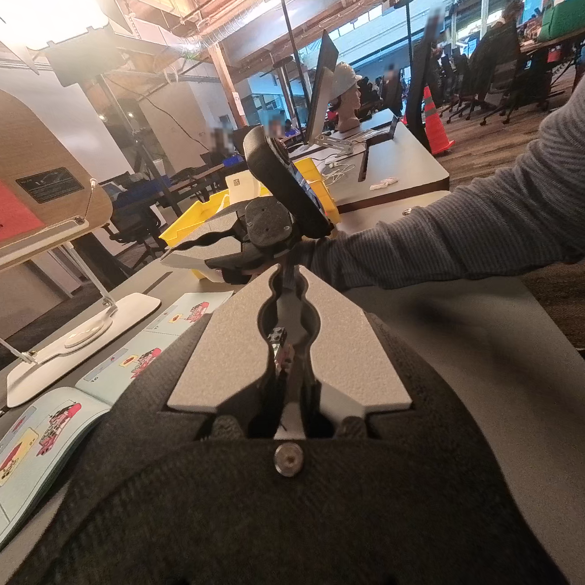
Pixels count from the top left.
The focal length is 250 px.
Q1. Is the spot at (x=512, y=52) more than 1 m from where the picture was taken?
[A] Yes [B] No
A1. A

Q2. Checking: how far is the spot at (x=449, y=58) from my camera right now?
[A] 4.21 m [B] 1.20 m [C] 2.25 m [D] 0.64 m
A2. A

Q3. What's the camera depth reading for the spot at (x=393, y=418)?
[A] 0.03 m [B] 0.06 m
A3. B

